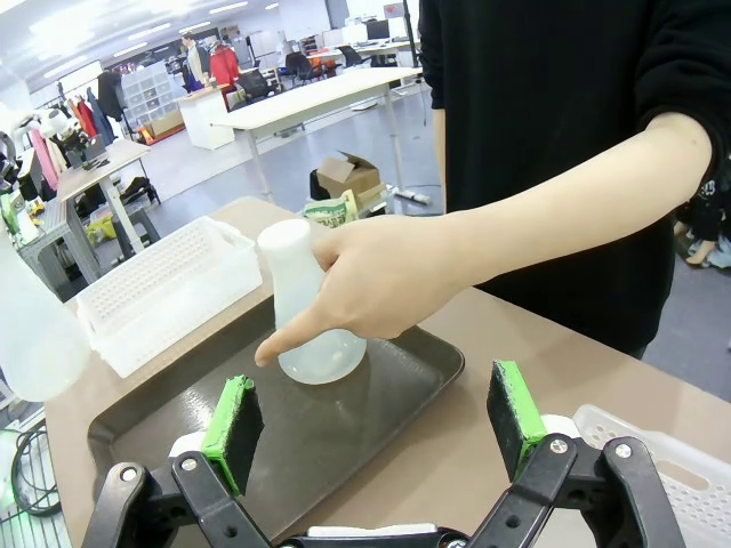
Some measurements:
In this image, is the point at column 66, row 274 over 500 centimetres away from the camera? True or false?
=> False.
